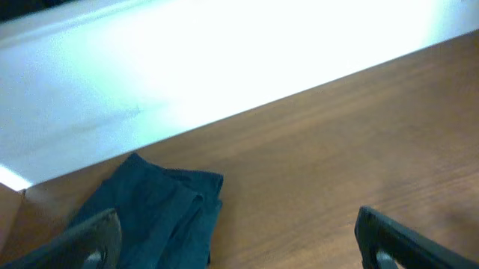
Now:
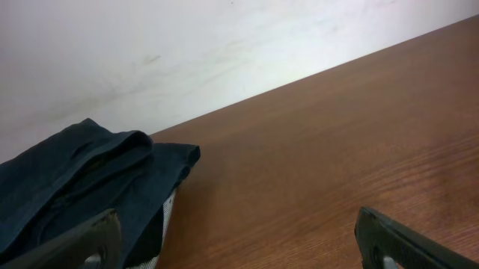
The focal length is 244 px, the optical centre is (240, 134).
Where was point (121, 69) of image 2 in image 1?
[144, 89]
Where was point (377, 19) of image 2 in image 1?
[368, 44]
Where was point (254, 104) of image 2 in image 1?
[257, 117]
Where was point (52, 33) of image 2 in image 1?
[83, 63]
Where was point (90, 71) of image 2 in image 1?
[117, 92]
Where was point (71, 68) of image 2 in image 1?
[100, 90]
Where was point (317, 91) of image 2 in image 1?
[310, 112]
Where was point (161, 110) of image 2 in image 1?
[177, 119]
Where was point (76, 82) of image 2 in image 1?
[104, 101]
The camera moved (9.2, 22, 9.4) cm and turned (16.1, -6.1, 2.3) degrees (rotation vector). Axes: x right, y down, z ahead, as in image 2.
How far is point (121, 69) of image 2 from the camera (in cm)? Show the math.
In image 1: (144, 89)
Lens distortion: small
Corrected for the turn = (144, 89) rotated by (-16.1, 6.1, -2.3) degrees = (173, 162)
Disparity in y = 162 − 69 = 93 px
Pixels from centre = 162 − 134 = 28 px
Depth = (focal length × move down − pixels from centre × move ahead) / disparity = (244 × 22 − 28 × 9.4) / 93 = (5368 − 263.2) / 93 = 5104.8 / 93 = 54.9 cm
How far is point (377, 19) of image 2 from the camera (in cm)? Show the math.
In image 1: (368, 44)
Lens distortion: small
Corrected for the turn = (368, 44) rotated by (-16.1, 6.1, -2.3) degrees = (391, 108)
Disparity in y = 108 − 19 = 89 px
Pixels from centre = 108 − 134 = -26 px
Depth = (focal length × move down − pixels from centre × move ahead) / disparity = (244 × 22 − (-26) × 9.4) / 89 = (5368 − (-244.4)) / 89 = 5612.4 / 89 = 63.1 cm
